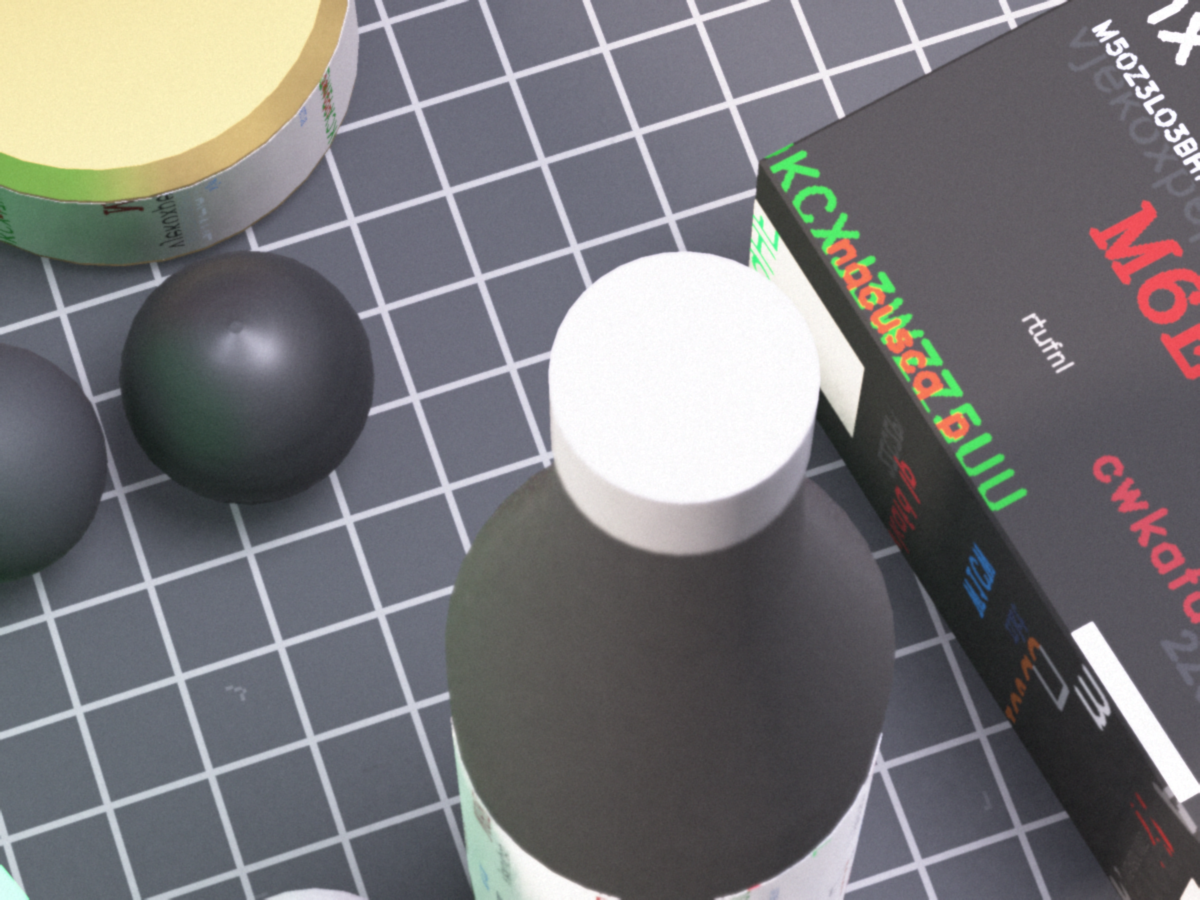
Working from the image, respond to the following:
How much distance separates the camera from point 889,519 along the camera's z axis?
0.67 meters

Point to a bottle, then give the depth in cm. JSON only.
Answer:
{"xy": [670, 616], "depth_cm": 46.7}

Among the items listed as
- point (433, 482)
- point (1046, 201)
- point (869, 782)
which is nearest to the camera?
point (869, 782)

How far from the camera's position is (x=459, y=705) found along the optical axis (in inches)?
20.41

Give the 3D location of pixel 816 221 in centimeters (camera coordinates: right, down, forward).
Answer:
(3.5, -3.7, 63.0)

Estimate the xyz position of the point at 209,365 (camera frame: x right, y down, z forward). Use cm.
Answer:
(-6.4, -1.4, 64.2)

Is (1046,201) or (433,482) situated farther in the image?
(433,482)

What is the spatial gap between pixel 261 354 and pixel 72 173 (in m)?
0.05

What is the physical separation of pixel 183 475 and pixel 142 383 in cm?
1.7

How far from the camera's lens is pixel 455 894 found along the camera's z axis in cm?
65.3

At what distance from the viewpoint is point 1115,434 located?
61.7 centimetres

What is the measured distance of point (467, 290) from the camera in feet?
2.27

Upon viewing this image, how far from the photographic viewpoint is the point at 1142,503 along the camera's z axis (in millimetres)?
612

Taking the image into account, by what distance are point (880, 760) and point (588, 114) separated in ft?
0.43

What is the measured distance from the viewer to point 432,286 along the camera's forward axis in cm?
69.3

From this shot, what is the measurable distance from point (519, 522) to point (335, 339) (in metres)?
0.15

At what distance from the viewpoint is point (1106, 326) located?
62.3cm

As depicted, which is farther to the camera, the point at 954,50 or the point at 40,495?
the point at 954,50
